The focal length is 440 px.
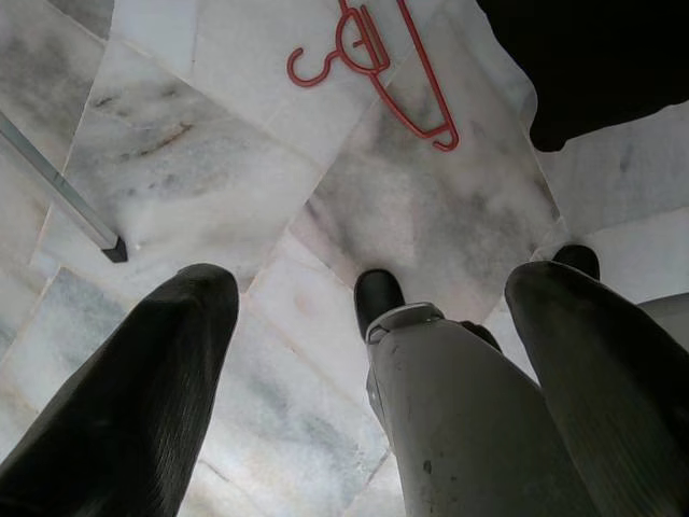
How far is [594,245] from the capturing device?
609mm

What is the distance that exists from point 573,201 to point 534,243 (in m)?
0.079

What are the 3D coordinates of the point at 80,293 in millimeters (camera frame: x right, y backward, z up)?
(-384, -615, -52)

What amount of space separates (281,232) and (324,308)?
0.409 ft

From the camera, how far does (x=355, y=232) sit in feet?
1.999

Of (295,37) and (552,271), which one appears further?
(295,37)

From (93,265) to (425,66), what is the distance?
0.542 m

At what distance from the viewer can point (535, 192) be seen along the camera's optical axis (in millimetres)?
602

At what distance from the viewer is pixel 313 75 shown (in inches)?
23.08

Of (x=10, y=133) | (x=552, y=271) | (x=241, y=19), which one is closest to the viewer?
(x=552, y=271)

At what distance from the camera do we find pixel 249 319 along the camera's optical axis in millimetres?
619

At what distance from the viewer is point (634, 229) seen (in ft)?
1.989

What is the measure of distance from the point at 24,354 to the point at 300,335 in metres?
0.403

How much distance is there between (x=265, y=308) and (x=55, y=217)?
32.3cm

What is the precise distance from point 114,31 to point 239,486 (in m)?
0.672

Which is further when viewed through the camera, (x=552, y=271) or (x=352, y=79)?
(x=352, y=79)

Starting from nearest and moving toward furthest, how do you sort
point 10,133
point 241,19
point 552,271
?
point 552,271
point 10,133
point 241,19

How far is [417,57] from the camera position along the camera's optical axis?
58.3 centimetres

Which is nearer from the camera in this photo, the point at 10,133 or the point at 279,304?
the point at 10,133

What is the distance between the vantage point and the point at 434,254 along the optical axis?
2.007ft

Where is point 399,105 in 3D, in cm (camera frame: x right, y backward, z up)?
(7.1, -59.0, 20.9)

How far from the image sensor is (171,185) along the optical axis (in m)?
0.605

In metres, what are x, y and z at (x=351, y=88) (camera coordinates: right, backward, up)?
(0.005, -0.588, 0.230)
